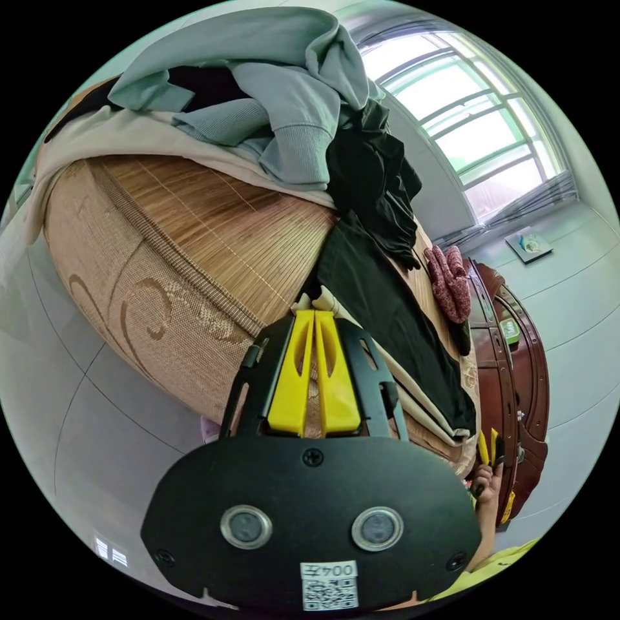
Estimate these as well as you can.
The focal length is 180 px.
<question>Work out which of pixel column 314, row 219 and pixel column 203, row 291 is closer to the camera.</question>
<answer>Pixel column 203, row 291.</answer>
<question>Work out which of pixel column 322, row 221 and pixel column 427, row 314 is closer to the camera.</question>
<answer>Pixel column 322, row 221.</answer>
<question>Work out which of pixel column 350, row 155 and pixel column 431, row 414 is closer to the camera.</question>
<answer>Pixel column 350, row 155.</answer>
